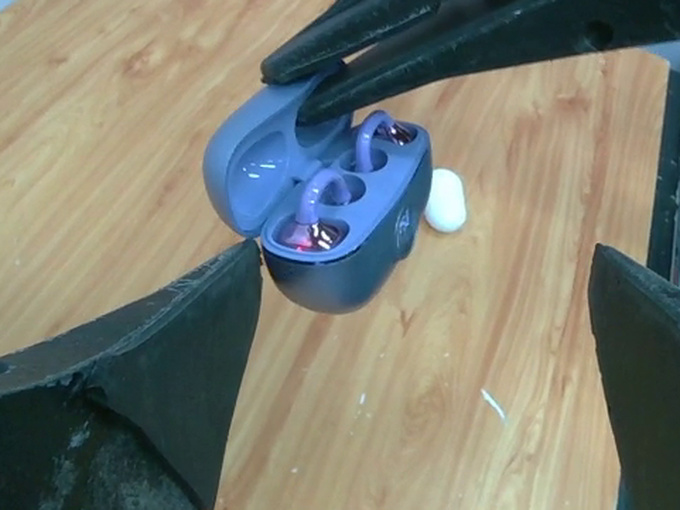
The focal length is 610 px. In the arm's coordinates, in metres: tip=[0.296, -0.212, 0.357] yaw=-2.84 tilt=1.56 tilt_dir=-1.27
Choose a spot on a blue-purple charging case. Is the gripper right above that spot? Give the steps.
Blue-purple charging case: at (266, 153)
Where the gripper would land: below the image
Offset right in the image ≈ -0.040 m
Offset up in the image ≈ 0.019 m
Image right, in the arm's axes = (cos(yaw), sin(yaw)) = (cos(-2.84), sin(-2.84)) = (-0.955, -0.297)
Image up, in the arm's axes = (-sin(yaw), cos(yaw)) = (0.297, -0.955)
Move = offset right · image right + offset up · image up = -0.040 · (-0.955, -0.297) + 0.019 · (0.297, -0.955) = (0.044, -0.006) m
Target = tip + move = (0.296, -0.212) + (0.044, -0.006) = (0.340, -0.218) m
Distance to move = √(0.044² + (-0.006)²) = 0.044 m
Lined up (within 0.02 m)? 0.044 ≥ 0.02, so no
